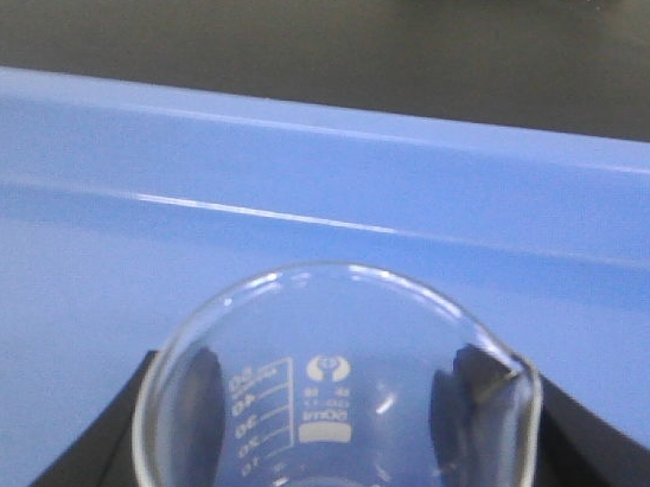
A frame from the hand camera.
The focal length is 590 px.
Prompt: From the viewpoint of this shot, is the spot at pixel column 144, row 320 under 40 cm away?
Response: Yes

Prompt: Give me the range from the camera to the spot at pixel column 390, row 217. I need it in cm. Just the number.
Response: 18.1

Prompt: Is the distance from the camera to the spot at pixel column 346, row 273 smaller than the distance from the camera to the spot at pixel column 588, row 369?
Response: Yes

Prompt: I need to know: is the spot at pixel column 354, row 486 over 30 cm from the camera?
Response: No

